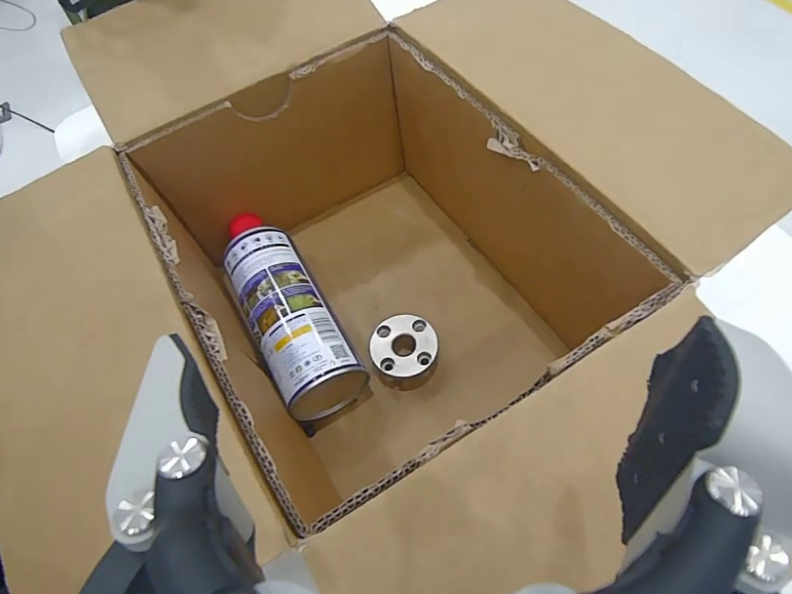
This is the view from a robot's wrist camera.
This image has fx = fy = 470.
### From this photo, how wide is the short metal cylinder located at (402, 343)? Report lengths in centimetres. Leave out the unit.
5.7

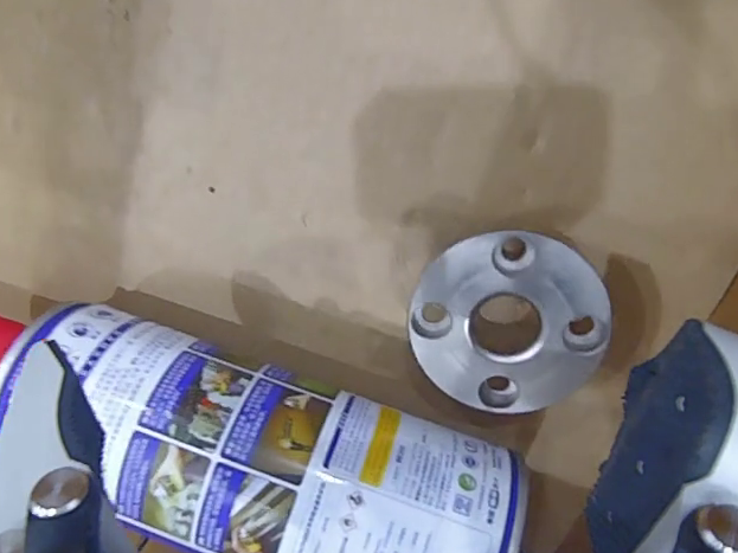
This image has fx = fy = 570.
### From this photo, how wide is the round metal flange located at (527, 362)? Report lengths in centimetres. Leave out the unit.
5.6

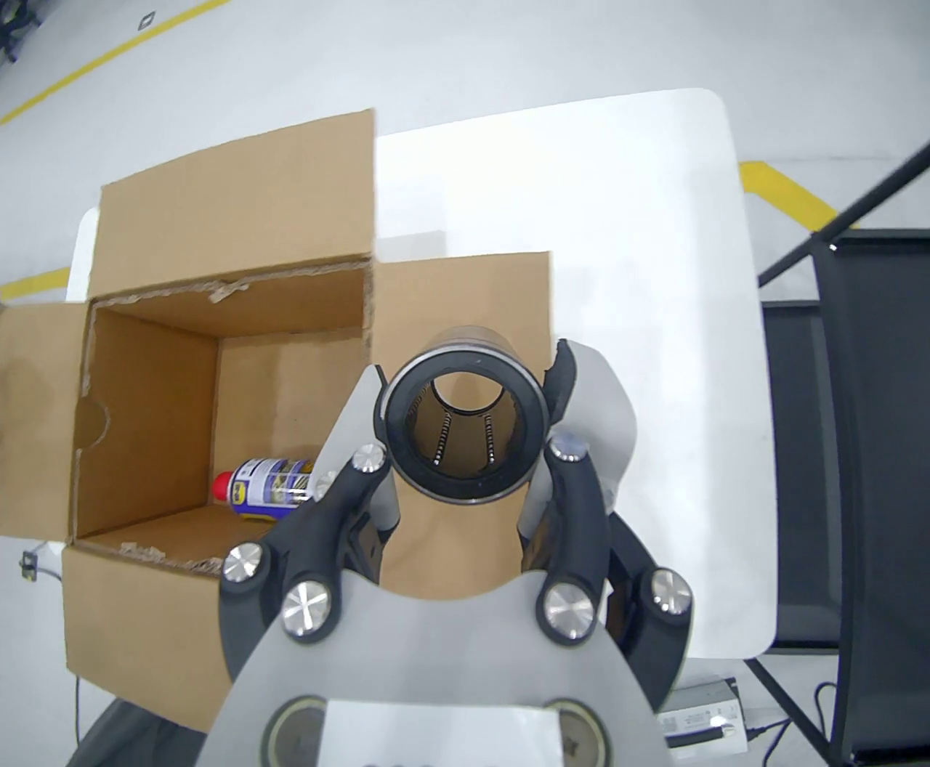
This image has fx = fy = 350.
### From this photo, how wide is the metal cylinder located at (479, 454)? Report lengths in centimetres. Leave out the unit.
4.9

